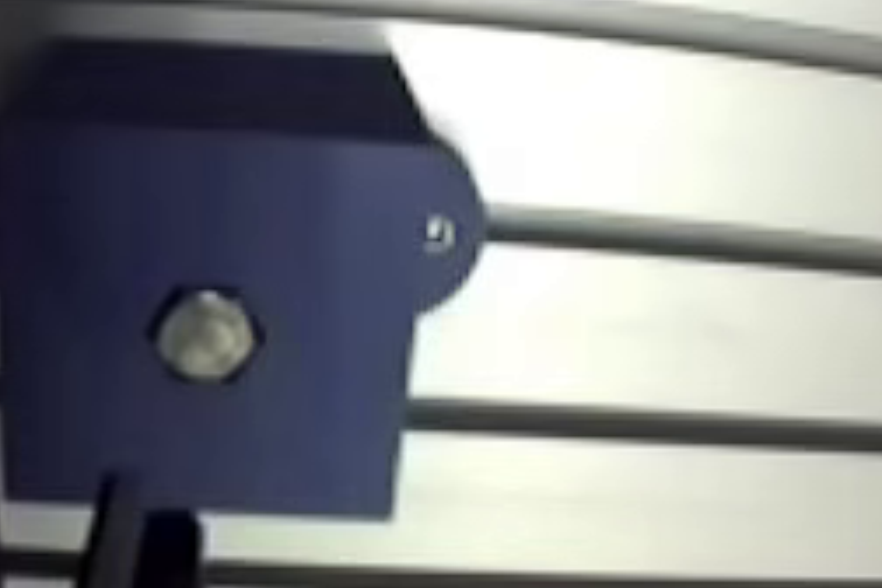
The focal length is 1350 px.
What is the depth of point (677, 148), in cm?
29.2
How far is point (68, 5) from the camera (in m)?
0.28
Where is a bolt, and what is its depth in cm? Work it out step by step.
Position in the image: (208, 341)
Edge pixels: (179, 377), (234, 295)
Size in the image = √((234 - 179)² + (377 - 295)²) = 99 px
Actual size ≈ 1.8 cm
Depth = focal length × actual size / size in the image = 1350 × 1.8 / 99 = 24.5 cm
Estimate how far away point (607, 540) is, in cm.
34.1
